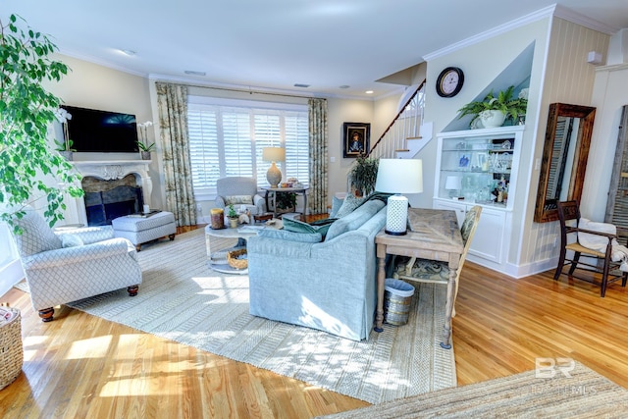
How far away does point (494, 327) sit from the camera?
7.99 feet

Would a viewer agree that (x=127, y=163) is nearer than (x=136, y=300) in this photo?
No

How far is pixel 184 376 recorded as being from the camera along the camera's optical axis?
189 centimetres

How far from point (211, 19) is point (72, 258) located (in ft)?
8.38

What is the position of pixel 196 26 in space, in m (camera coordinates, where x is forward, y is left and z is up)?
(3.18, 1.24, 1.93)

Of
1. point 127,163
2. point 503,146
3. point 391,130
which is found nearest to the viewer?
point 503,146

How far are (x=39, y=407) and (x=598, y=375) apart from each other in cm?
332

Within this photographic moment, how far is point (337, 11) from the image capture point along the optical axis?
9.29ft

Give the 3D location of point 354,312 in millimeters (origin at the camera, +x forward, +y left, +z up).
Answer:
(2154, -291, -737)

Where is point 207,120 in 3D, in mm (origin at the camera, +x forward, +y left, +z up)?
(5684, 2008, 1684)

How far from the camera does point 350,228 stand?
2.26m

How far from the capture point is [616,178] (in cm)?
337

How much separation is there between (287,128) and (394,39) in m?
3.28

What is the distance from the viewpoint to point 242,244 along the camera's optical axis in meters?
4.01

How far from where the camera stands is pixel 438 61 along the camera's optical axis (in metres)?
4.07

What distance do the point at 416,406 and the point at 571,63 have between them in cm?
370

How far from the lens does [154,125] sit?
17.2 feet

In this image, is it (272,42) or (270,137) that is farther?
(270,137)

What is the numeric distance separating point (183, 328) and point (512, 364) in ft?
7.86

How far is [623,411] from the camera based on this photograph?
5.38 feet

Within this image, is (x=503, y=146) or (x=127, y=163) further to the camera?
(x=127, y=163)

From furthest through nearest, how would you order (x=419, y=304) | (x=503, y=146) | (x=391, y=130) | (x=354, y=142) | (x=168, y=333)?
1. (x=354, y=142)
2. (x=391, y=130)
3. (x=503, y=146)
4. (x=419, y=304)
5. (x=168, y=333)

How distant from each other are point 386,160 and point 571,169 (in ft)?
8.95
